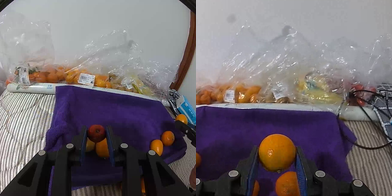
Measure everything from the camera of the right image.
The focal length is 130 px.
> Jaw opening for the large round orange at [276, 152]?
32mm.
